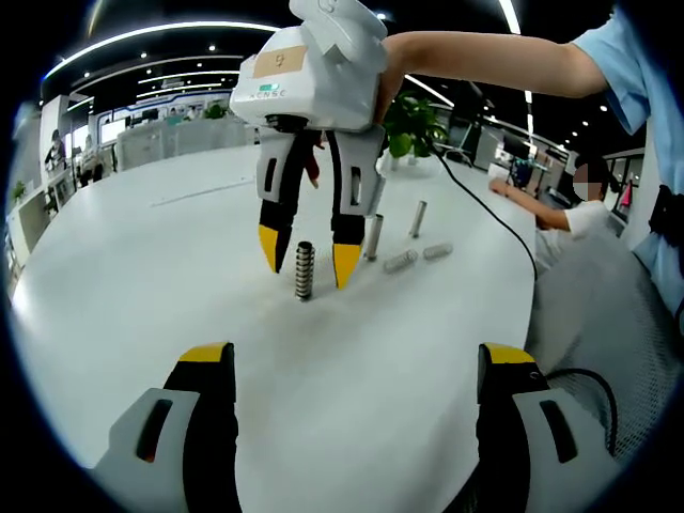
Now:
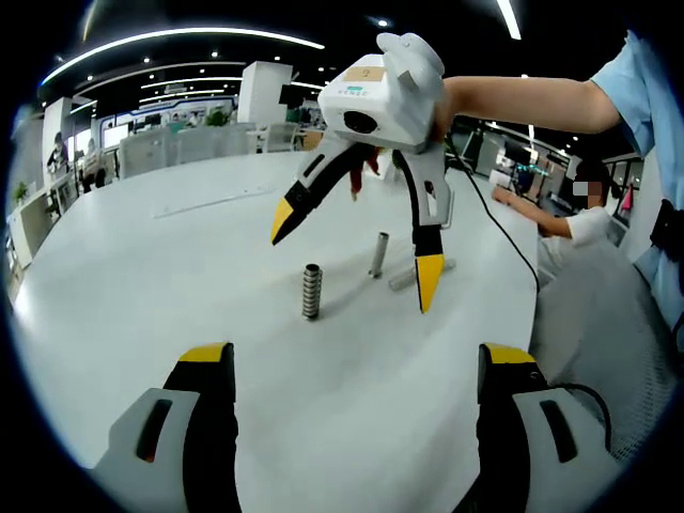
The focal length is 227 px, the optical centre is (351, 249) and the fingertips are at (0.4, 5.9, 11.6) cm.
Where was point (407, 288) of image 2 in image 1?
[402, 271]
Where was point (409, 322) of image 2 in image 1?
[405, 307]
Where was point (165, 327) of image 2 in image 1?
[162, 318]
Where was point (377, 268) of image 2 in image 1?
[372, 251]
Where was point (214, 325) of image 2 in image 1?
[211, 315]
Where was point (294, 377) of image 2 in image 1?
[288, 361]
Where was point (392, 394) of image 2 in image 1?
[389, 382]
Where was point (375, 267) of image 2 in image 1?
[370, 250]
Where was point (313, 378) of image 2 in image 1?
[307, 362]
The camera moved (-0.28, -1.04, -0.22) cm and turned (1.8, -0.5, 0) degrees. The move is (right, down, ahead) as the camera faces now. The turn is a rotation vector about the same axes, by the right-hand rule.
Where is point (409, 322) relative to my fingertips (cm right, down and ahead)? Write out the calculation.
Same point in image 1: (405, 307)
Lens distortion: small
With the camera's turn undone = (405, 307) rotated by (-1.8, 0.5, 0) degrees = (408, 315)
Shift in y = 315 - 322 = -7 px, too small to triangulate
Estimated depth ~ 22.0 cm
Right of the camera ~ 6.0 cm
Down from the camera ~ 7.5 cm
Offset = (right, down, depth) - fingertips = (6.0, 7.5, 22.0) - (0.4, 5.9, 11.6) = (5.6, 1.6, 10.4) cm
Is that point where the fingertips would close? no
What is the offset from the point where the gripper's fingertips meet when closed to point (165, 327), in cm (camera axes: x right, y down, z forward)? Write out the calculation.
Same point in image 1: (162, 318)
Lens distortion: too large to triangulate
Estimated depth ~ 15.2 cm
Right of the camera ~ -17.9 cm
Down from the camera ~ 7.5 cm
Offset = (right, down, depth) - fingertips = (-17.9, 7.5, 15.2) - (0.4, 5.9, 11.6) = (-18.3, 1.6, 3.6) cm
Is that point where the fingertips would close? no
